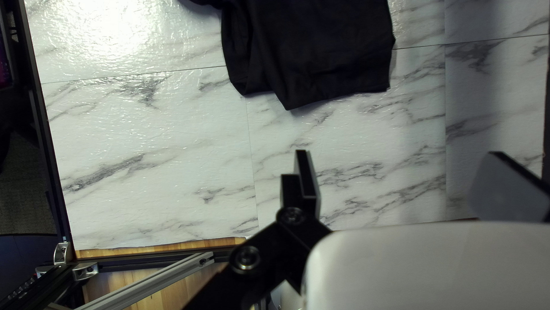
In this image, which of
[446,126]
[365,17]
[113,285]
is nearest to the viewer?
[365,17]

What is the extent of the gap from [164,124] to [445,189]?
45.9 cm

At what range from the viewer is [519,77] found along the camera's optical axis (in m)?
0.46

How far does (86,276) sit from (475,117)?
25.98 inches

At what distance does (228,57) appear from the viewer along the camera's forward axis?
0.44m

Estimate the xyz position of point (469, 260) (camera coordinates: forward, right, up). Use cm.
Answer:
(6.9, 4.7, -2.4)

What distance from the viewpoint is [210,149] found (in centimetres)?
47.4

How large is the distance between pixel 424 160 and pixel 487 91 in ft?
0.46

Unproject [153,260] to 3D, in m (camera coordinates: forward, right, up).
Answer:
(0.494, -0.184, -0.170)

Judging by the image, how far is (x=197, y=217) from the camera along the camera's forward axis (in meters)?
0.49

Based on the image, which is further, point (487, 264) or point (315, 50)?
point (315, 50)

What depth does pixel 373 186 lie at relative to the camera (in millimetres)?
485

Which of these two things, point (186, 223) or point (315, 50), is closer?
point (315, 50)

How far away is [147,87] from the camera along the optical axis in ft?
1.50

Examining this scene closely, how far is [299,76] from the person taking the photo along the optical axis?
45.3 cm

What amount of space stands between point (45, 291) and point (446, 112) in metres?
0.64

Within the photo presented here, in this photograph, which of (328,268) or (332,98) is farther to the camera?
(332,98)

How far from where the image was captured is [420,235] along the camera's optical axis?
0.252 feet

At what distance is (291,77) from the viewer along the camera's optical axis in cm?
45.1

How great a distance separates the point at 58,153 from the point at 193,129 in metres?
0.21

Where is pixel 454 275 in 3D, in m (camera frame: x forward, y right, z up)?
(0.066, 0.041, -0.026)

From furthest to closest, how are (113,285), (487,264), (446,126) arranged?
1. (113,285)
2. (446,126)
3. (487,264)

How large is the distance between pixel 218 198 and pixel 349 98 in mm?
259
